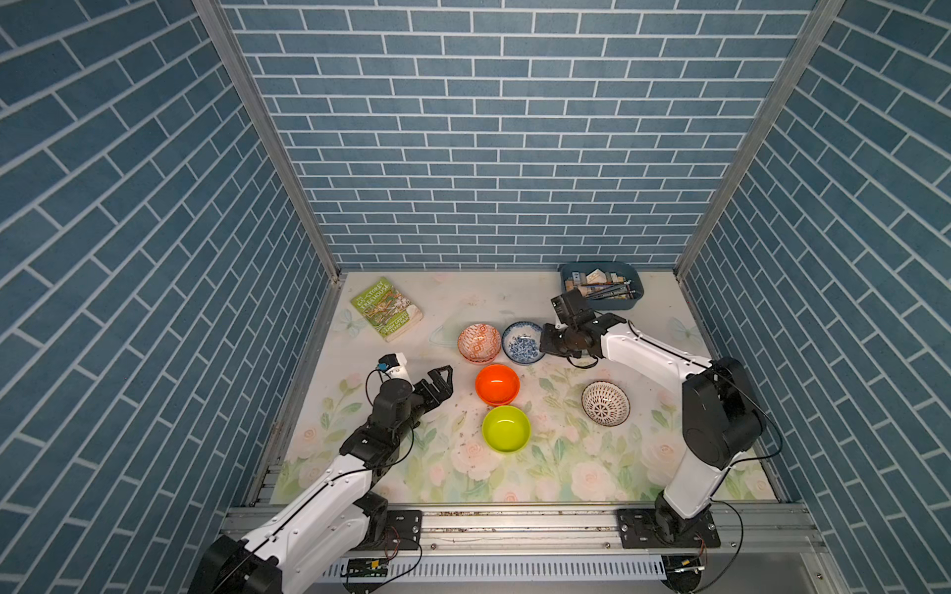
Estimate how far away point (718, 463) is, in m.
0.483
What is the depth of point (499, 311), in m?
1.128
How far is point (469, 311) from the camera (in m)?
1.130
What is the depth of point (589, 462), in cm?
84.6
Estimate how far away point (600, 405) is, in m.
0.917
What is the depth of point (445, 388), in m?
0.744
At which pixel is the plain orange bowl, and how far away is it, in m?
(497, 385), 0.934 m
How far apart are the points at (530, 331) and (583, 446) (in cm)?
30.8
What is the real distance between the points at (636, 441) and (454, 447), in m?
0.435
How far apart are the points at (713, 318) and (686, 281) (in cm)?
20.4
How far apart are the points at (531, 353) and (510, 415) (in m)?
0.170
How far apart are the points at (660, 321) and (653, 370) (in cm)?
60.2
